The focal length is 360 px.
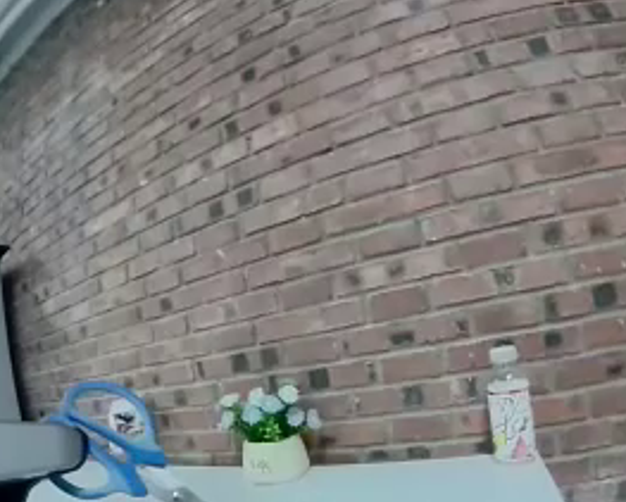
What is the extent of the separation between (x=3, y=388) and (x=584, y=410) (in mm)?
1607

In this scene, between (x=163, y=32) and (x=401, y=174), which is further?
(x=163, y=32)

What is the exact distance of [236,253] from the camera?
76.5cm

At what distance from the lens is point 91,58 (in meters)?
1.08

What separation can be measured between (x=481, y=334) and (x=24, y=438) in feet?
2.04

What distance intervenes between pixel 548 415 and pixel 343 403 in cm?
36.7

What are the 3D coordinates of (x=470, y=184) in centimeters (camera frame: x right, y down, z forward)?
(27.1, -12.2, 61.9)

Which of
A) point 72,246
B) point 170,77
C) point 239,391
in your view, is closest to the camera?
point 239,391

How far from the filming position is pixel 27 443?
128 mm

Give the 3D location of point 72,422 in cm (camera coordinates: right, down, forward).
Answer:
(-14.1, 9.5, 16.7)

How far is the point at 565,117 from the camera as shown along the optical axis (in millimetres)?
575

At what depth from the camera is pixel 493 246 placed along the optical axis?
0.59 m

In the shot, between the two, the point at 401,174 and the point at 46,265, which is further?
the point at 46,265

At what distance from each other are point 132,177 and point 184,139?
0.19m

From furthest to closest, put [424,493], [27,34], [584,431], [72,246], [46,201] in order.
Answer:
[27,34] > [46,201] > [72,246] > [584,431] > [424,493]

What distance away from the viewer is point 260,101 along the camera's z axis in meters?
0.79

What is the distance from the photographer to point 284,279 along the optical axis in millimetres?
717

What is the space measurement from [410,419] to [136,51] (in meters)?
1.21

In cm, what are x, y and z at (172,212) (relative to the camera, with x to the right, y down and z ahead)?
(-33.6, -10.0, 84.5)

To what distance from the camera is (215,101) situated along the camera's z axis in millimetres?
840

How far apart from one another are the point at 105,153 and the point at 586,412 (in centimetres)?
129.1

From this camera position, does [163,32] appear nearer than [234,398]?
No

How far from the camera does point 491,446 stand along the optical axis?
0.53 meters
